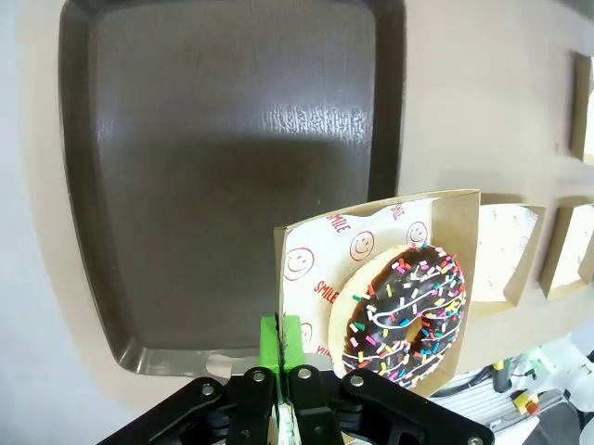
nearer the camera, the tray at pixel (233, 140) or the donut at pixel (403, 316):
The donut
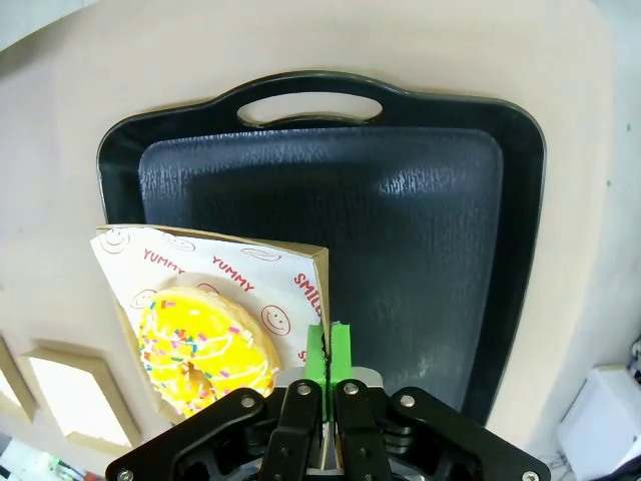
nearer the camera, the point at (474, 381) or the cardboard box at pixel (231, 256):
The cardboard box at pixel (231, 256)
